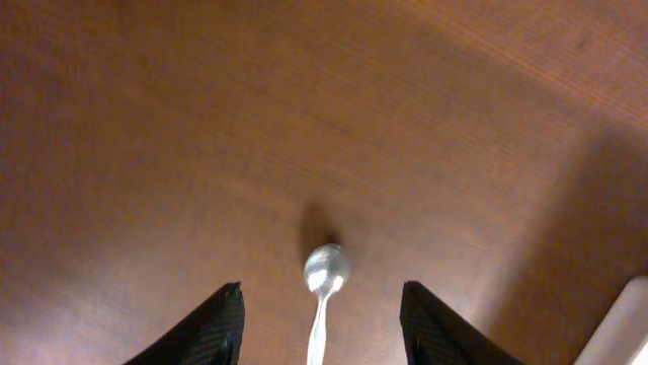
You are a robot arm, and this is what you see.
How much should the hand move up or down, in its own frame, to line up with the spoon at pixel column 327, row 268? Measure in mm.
59 down

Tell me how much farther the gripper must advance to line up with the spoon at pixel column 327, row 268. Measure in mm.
82

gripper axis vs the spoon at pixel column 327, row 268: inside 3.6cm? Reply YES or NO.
NO.

